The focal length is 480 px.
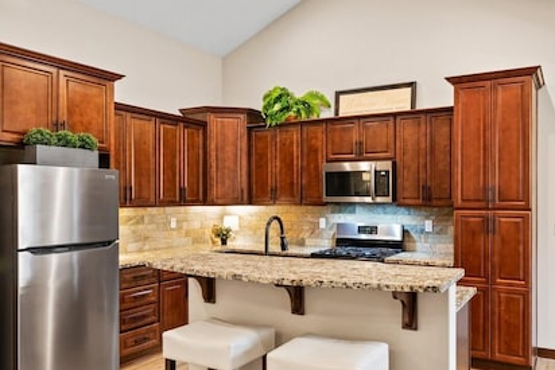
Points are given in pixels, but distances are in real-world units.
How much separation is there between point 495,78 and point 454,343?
2420 millimetres

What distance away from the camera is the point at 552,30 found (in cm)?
402

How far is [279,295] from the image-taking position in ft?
8.58

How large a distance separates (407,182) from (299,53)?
208 cm

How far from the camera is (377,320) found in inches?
90.3

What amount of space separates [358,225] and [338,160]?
72 cm

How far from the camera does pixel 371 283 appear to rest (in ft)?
6.58

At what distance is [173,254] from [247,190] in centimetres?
111

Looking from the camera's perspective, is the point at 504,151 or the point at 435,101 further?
the point at 435,101

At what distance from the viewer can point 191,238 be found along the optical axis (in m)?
5.55

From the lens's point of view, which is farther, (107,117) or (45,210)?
(107,117)

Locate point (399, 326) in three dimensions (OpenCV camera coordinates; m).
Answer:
(0.59, 0.68, 2.23)

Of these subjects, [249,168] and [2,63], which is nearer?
[2,63]

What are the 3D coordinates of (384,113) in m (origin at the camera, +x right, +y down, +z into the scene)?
(1.04, -0.69, 4.58)

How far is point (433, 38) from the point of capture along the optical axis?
182 inches

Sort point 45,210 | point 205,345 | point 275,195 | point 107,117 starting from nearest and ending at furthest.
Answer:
point 205,345 < point 45,210 < point 107,117 < point 275,195

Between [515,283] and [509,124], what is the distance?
1.28m

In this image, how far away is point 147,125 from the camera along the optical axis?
15.4ft

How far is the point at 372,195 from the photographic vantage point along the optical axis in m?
4.58

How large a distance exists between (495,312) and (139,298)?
299cm

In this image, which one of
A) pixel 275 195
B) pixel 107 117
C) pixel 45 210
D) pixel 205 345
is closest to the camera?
pixel 205 345

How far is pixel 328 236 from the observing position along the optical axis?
17.0 ft

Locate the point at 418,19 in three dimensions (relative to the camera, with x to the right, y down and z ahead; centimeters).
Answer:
(141, -165, 471)
